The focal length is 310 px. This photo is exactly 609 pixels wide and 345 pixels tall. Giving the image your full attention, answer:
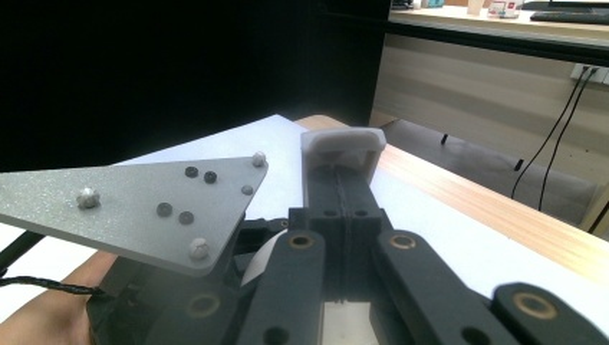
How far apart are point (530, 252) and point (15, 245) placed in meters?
0.371

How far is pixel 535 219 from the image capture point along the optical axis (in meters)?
0.358

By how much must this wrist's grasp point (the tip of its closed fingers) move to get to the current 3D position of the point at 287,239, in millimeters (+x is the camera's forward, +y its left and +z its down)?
(-43, 12, 6)

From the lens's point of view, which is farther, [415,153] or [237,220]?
[415,153]

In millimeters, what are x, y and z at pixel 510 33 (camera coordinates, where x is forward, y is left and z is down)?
(874, -586, -395)

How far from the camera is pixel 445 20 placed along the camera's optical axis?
3.849 ft

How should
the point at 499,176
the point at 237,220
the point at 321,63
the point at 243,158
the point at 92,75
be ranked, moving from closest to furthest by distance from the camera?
1. the point at 237,220
2. the point at 243,158
3. the point at 92,75
4. the point at 321,63
5. the point at 499,176

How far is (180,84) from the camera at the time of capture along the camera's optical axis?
28.42 inches

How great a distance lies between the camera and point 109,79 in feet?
2.038

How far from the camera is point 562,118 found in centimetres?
109.4

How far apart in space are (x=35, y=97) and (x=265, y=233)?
621 millimetres

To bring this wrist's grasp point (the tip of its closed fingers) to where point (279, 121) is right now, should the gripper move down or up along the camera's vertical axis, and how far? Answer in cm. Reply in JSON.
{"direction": "up", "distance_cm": 9.8}

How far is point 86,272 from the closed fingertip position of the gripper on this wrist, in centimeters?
11.8

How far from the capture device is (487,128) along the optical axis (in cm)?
131.1

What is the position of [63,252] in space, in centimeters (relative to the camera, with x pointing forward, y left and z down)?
(28.8, 22.3, 7.4)

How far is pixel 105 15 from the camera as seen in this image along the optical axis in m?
0.572

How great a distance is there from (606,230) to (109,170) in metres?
1.609

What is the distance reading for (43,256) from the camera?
28.4cm

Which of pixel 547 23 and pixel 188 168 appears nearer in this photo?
pixel 188 168

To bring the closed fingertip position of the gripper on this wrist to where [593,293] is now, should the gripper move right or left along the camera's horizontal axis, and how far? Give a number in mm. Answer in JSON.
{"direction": "right", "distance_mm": 226}

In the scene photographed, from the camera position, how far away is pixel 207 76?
760 millimetres

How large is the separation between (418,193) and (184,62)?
59.9 cm

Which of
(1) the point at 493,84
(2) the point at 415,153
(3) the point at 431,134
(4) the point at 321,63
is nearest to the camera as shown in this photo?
(4) the point at 321,63

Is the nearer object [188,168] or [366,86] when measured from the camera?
[188,168]

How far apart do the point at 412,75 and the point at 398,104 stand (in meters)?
0.168

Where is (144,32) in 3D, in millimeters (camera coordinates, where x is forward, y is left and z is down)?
(627, 322, -286)

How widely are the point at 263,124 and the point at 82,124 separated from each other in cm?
38.5
